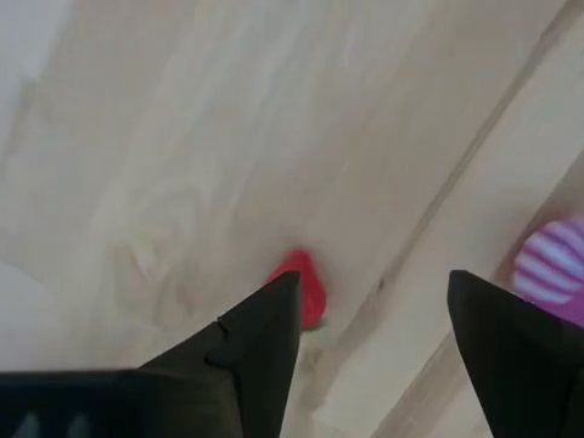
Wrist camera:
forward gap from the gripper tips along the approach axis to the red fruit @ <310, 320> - 73 millimetres.
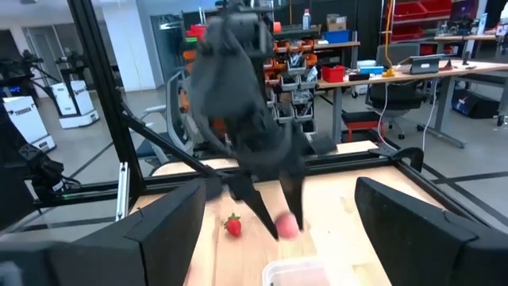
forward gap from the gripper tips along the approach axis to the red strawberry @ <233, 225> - 337 millimetres.
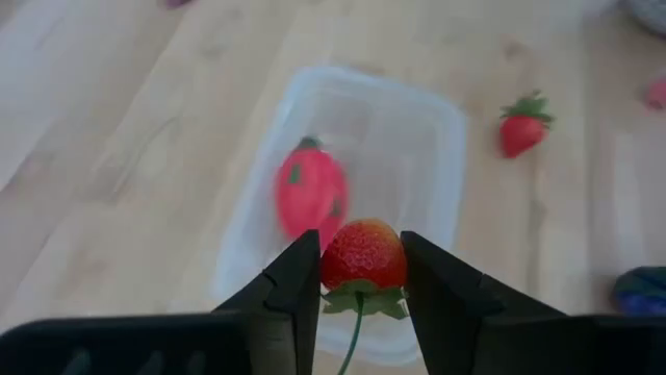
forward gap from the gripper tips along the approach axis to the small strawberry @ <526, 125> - 165 millimetres.
